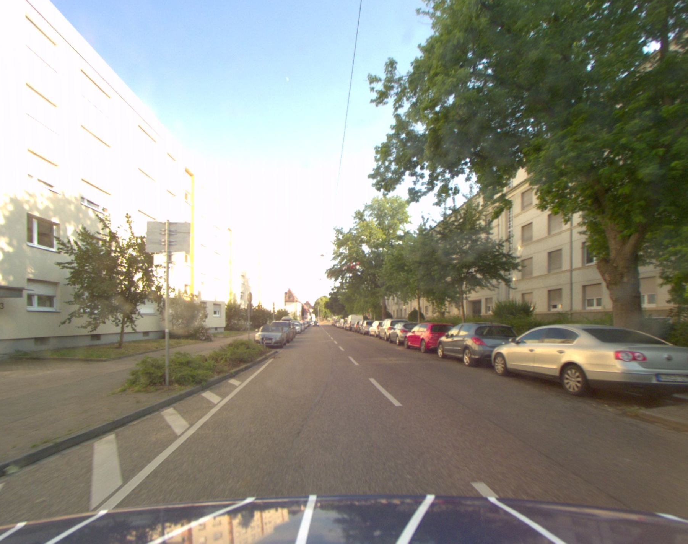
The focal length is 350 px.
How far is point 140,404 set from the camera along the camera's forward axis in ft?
20.7

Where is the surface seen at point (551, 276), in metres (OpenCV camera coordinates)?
(16.00, 0.59, 29.10)

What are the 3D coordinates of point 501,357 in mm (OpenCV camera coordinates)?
(4218, 2367, 9628)

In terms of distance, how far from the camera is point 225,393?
7.87 metres

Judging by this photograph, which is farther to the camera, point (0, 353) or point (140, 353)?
point (140, 353)

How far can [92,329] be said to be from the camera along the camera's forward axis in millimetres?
13913

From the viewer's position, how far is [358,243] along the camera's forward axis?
5087cm

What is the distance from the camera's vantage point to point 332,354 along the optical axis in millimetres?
17332

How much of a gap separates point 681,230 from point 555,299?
1859 cm

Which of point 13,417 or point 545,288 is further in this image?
point 545,288

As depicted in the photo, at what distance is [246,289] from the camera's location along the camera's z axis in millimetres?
56255

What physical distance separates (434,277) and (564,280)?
994 centimetres

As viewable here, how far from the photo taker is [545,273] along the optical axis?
98.2 feet

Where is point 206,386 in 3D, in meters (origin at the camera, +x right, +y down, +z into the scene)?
(-3.48, 2.85, 8.13)

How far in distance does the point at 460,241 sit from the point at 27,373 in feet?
72.2

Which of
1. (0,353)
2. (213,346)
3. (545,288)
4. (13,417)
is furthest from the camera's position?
(545,288)

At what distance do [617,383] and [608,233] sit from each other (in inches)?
322

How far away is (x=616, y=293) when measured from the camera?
12.3 meters

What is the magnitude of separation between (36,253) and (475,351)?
18.0m

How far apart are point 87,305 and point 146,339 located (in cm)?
971

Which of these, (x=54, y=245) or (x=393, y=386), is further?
(x=54, y=245)

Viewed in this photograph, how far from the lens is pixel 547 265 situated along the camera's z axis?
29657 mm

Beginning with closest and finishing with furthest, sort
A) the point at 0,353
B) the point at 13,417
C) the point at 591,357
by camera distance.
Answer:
the point at 13,417, the point at 591,357, the point at 0,353
